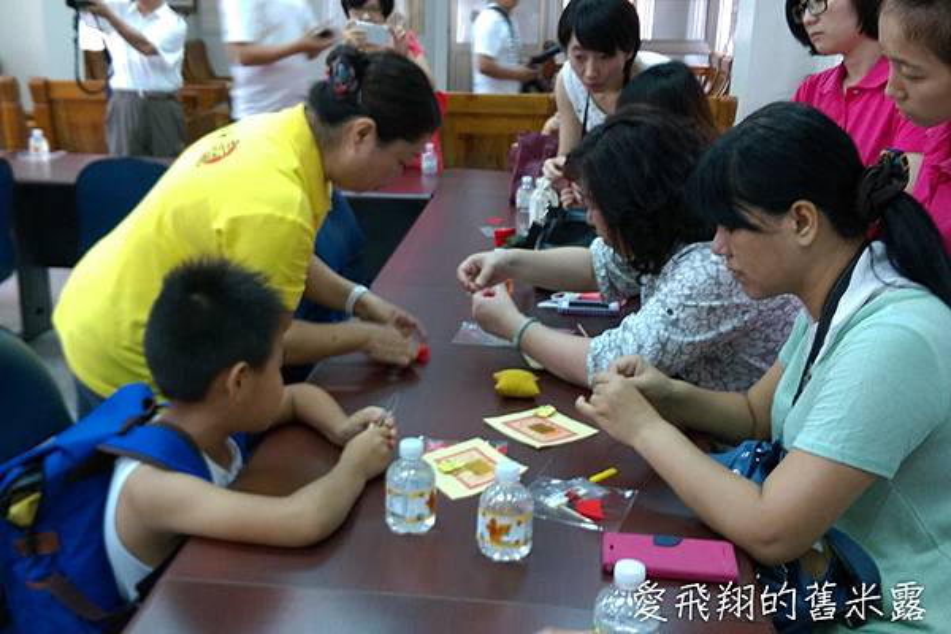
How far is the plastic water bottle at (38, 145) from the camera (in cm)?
439.1
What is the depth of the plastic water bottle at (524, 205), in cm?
337.1
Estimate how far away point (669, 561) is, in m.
1.199
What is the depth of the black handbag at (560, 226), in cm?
256.1
